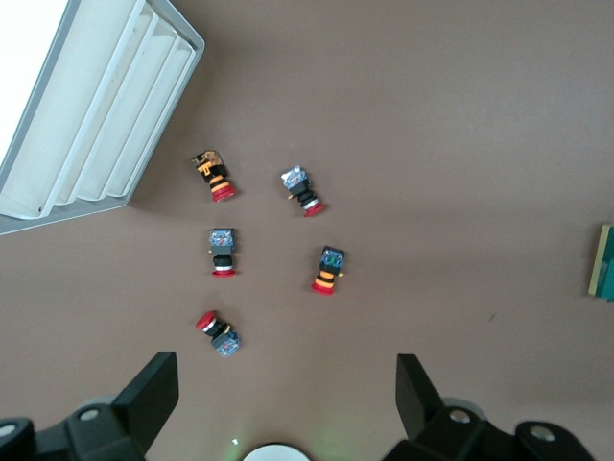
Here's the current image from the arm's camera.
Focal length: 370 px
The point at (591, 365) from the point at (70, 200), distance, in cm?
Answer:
87.4 centimetres
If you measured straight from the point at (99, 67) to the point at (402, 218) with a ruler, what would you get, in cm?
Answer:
45.9 centimetres
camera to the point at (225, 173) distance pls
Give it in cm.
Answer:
59.1 centimetres
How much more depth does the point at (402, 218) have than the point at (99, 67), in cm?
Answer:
25.6 centimetres
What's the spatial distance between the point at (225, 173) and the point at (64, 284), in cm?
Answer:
34.4 centimetres
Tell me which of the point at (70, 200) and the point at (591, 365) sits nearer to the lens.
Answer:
The point at (70, 200)
